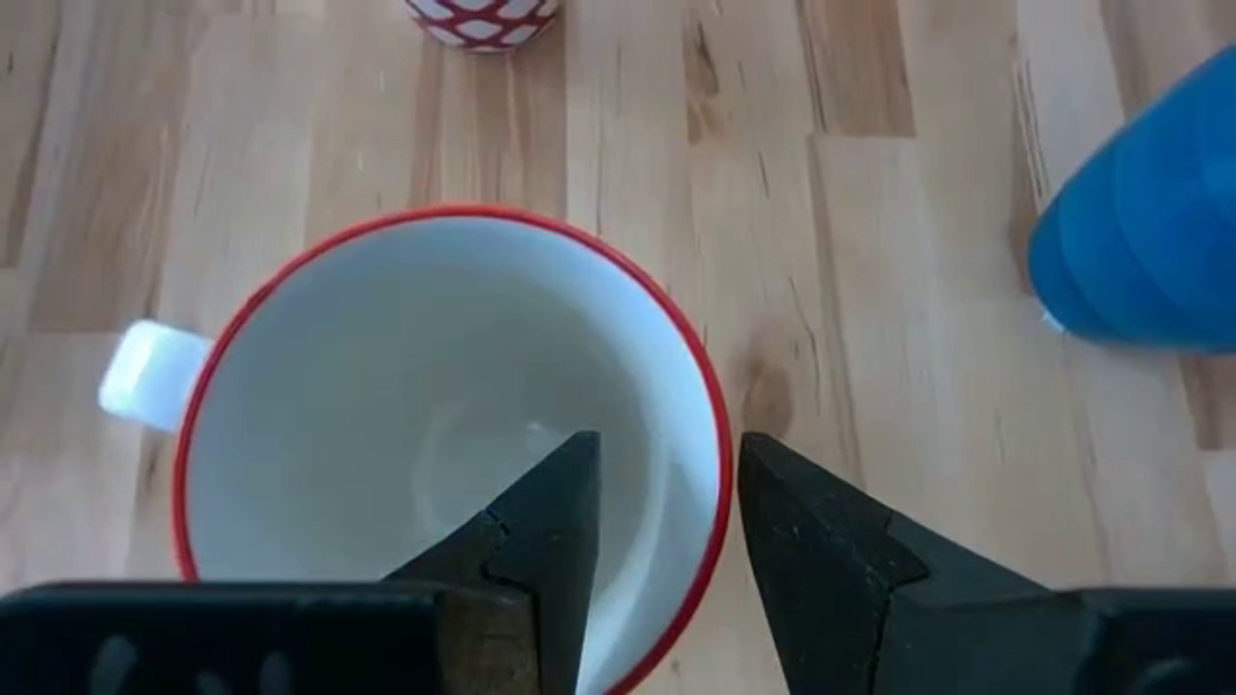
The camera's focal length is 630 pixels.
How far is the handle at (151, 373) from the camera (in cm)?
10.7
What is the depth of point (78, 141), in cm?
20.8
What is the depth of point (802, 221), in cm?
22.5
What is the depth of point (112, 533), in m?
0.18
